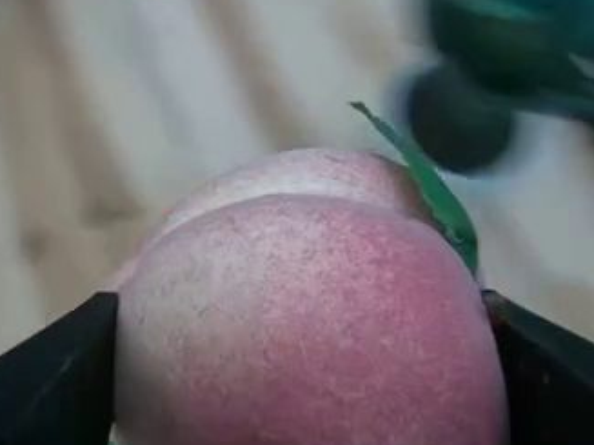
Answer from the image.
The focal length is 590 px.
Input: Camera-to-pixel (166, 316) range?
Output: 3.5 inches
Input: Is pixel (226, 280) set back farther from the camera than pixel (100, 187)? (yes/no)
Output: No
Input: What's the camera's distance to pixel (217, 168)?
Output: 15.8 inches
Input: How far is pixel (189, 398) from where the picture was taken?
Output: 3.3 inches
